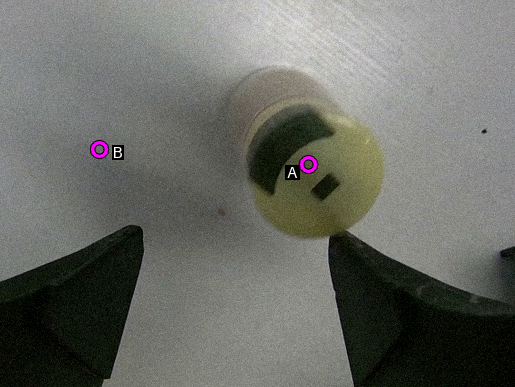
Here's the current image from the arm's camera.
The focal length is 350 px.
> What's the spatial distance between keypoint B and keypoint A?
~154 mm
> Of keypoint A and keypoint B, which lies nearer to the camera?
Keypoint A
